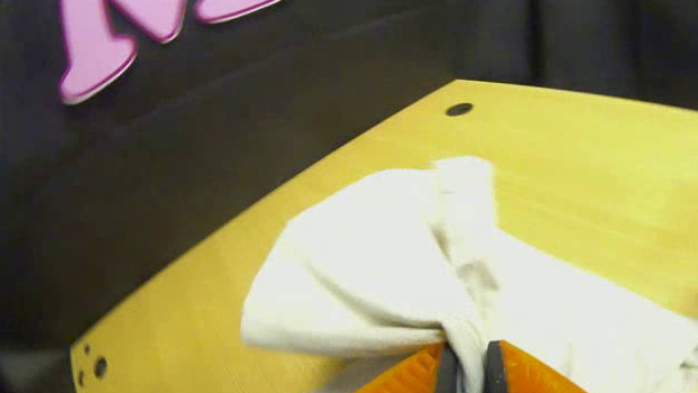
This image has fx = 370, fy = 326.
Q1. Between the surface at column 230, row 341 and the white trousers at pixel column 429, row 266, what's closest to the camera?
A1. Between the surface at column 230, row 341 and the white trousers at pixel column 429, row 266, the one that comes first in depth is the white trousers at pixel column 429, row 266.

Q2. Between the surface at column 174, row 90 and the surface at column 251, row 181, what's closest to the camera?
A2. Between the surface at column 174, row 90 and the surface at column 251, row 181, the one that comes first in depth is the surface at column 174, row 90.

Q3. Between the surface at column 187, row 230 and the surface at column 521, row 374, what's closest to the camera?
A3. Between the surface at column 187, row 230 and the surface at column 521, row 374, the one that comes first in depth is the surface at column 521, row 374.

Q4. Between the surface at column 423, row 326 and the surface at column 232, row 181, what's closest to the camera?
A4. Between the surface at column 423, row 326 and the surface at column 232, row 181, the one that comes first in depth is the surface at column 423, row 326.

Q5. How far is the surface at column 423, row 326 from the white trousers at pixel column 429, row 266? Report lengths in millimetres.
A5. The straight-line distance between the surface at column 423, row 326 and the white trousers at pixel column 429, row 266 is 26 millimeters.

